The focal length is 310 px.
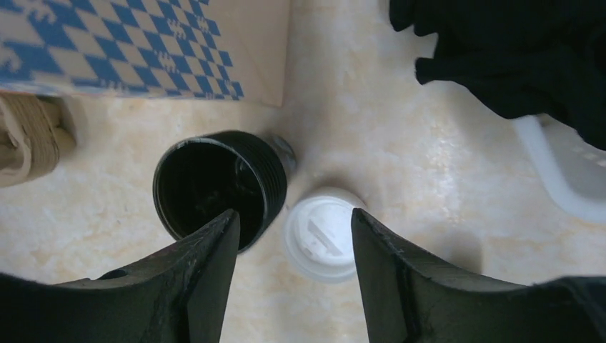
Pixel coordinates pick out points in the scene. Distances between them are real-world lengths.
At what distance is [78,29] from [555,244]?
40.2 cm

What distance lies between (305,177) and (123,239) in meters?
0.28

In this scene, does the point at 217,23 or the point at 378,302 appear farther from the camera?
the point at 217,23

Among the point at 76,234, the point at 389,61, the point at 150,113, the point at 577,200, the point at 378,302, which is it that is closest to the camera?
the point at 378,302

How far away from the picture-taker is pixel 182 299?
77 millimetres

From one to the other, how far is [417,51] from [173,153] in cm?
23.4

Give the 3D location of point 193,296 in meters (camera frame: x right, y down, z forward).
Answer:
(-0.030, 0.033, 0.083)

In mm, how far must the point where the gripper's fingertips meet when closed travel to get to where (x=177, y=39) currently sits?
112

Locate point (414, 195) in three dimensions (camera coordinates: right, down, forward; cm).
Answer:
(11.6, 2.3, 32.2)

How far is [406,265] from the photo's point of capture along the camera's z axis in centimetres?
8.1

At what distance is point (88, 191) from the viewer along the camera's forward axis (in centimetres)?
41.4

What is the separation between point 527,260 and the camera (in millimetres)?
312

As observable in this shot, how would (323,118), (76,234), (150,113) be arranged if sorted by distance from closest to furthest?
(323,118) → (150,113) → (76,234)

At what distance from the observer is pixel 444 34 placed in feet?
0.63

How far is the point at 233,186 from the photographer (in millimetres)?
295

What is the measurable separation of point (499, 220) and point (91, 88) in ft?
1.14

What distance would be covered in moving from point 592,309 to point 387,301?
0.202ft

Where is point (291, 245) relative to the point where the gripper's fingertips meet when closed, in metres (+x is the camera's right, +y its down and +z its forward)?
(-0.008, 0.054, 0.171)

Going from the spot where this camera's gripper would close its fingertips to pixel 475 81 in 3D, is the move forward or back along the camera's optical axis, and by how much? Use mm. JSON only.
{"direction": "forward", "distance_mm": 45}

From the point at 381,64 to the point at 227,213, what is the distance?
23.2 cm

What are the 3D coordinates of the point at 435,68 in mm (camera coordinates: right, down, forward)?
(86, -68, 200)

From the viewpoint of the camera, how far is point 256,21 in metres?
0.25

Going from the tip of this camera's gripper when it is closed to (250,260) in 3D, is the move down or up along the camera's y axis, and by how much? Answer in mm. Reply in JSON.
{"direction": "down", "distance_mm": 88}

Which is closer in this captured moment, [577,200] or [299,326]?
[577,200]

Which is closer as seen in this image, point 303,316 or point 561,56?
point 561,56

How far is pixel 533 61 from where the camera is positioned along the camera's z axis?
17.5cm

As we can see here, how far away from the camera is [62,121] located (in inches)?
15.59
